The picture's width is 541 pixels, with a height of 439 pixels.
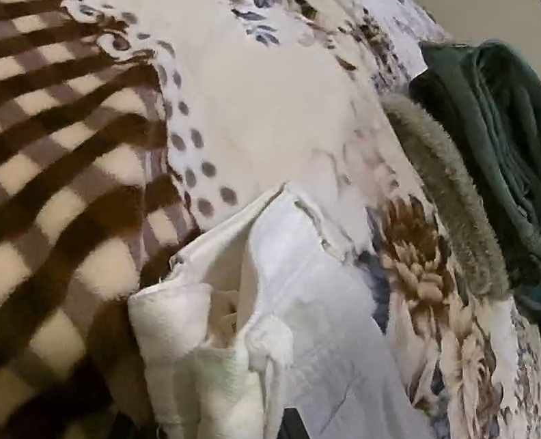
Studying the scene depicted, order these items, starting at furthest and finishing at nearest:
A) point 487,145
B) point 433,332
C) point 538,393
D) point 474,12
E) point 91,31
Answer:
point 474,12 → point 538,393 → point 487,145 → point 433,332 → point 91,31

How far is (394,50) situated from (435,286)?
1.424 ft

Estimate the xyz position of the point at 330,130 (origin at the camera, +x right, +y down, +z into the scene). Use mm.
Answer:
(52, -77, 346)

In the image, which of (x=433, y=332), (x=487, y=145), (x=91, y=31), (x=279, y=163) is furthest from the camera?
(x=487, y=145)

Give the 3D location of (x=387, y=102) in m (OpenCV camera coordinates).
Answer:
(0.138, -0.141, 0.460)

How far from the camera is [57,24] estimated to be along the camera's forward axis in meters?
0.193

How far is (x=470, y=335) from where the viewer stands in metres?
0.428

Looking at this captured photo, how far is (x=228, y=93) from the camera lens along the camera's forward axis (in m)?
0.270

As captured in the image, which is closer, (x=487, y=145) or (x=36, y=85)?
(x=36, y=85)

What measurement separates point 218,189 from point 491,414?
1.408 ft

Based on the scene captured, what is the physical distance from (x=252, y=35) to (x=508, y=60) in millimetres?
276

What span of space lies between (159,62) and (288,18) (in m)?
0.223

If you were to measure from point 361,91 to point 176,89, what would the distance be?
0.265m

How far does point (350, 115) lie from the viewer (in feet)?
1.271

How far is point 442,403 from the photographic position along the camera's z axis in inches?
12.53

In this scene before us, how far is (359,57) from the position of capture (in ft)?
1.614

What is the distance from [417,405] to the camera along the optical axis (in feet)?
0.940

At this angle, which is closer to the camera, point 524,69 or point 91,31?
point 91,31

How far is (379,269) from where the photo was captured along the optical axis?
1.034 feet

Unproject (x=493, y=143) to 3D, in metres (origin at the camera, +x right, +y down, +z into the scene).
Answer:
(0.250, -0.096, 0.413)

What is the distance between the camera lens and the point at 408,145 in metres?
0.465

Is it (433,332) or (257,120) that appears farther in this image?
(433,332)

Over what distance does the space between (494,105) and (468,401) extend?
12.40 inches
